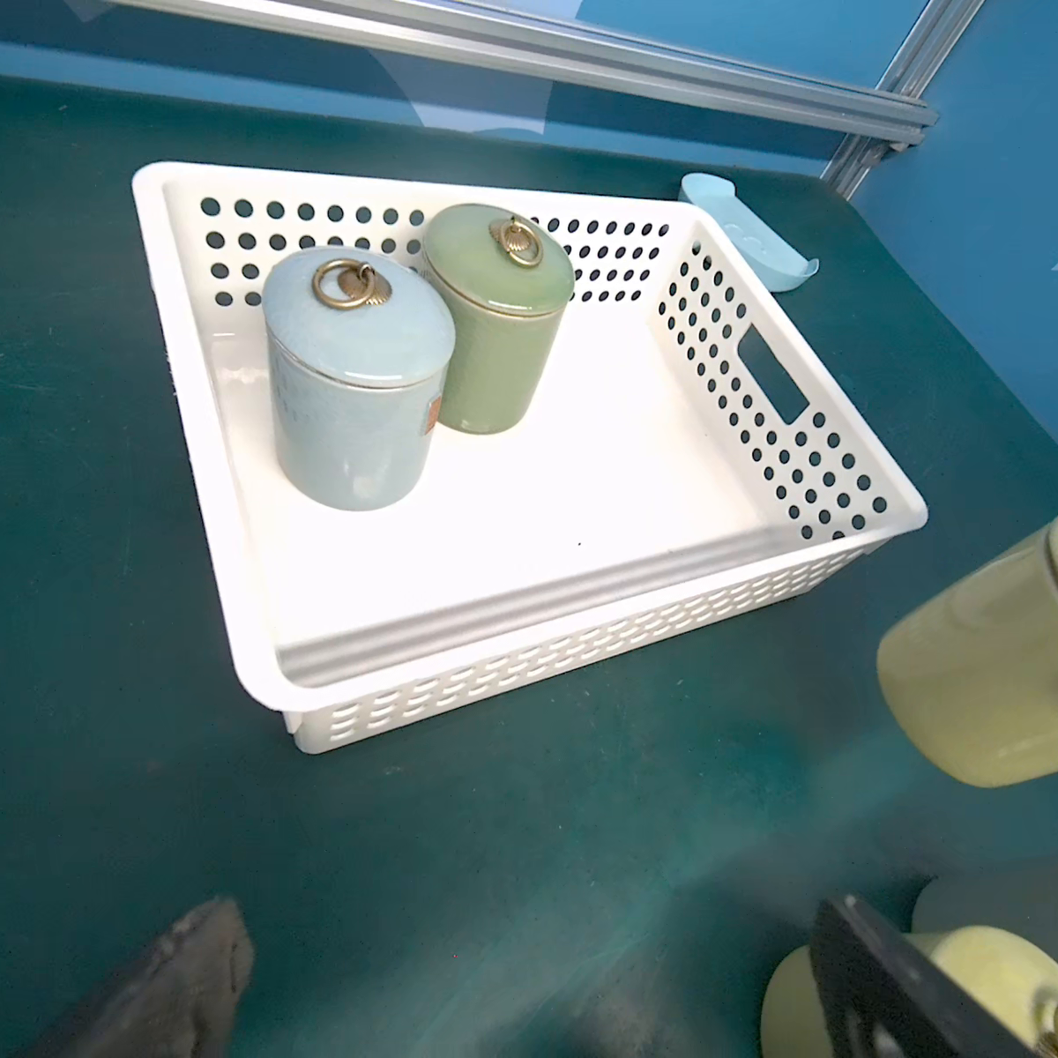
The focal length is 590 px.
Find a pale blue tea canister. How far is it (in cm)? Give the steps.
Position in the image: (357, 321)
Edge pixels: (271, 384), (446, 370)
Apparent span = sqrt((446 - 271)^2 + (384 - 370)^2) = 176 px
Actual span: about 7.4 cm
Distance from the camera = focal length * actual span / apparent span = 590 * 7.4 / 176 = 24.8 cm
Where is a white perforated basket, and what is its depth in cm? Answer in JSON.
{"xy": [657, 509], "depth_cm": 35.9}
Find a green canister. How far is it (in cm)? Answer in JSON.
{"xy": [498, 270], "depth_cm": 28.0}
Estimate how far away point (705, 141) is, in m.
0.62
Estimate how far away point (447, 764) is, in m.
0.25
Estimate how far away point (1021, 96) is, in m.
0.59
